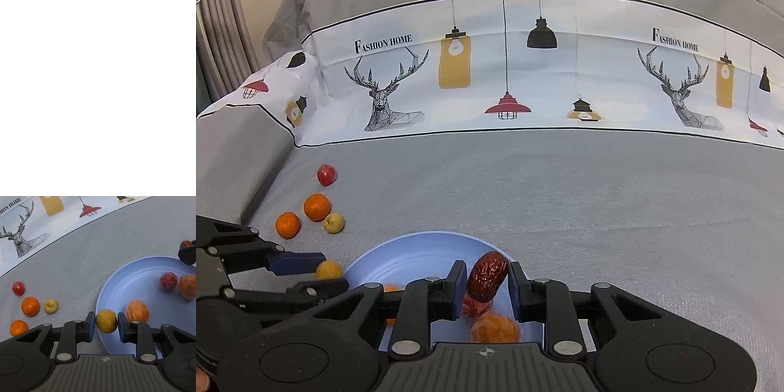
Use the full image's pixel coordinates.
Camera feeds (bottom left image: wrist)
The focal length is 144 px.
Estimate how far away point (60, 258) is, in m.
0.339
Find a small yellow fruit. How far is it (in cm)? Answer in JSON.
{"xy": [51, 306], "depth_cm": 24.2}
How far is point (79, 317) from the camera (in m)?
0.238
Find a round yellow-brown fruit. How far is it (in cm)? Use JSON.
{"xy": [106, 321], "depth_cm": 14.0}
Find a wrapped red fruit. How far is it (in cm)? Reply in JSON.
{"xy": [168, 281], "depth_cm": 21.6}
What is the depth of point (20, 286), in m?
0.285
